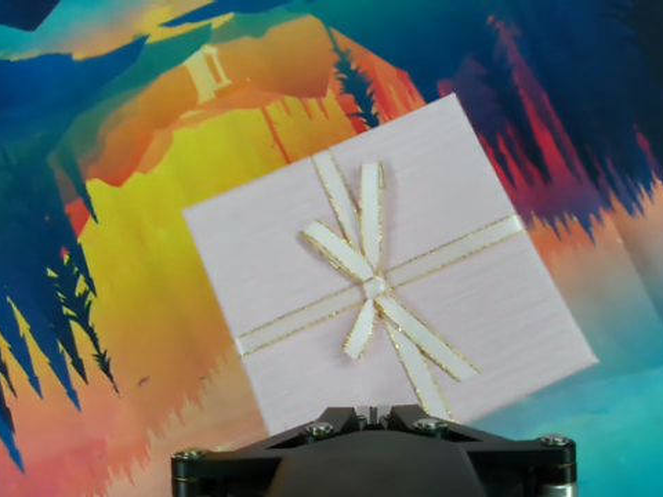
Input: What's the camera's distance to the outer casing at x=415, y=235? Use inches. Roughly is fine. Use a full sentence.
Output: The outer casing at x=415, y=235 sits 12 in from the camera.
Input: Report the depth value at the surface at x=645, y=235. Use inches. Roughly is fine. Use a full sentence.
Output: The surface at x=645, y=235 lies at roughly 15 in from the camera.
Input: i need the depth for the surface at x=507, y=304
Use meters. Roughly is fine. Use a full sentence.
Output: The surface at x=507, y=304 lies at roughly 0.30 m from the camera.
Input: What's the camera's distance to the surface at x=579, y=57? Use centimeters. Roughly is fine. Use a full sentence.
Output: The surface at x=579, y=57 has a depth from the camera of 39 cm.
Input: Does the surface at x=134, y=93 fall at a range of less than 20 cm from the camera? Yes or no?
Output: No.
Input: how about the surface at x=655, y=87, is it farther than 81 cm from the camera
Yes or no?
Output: No.
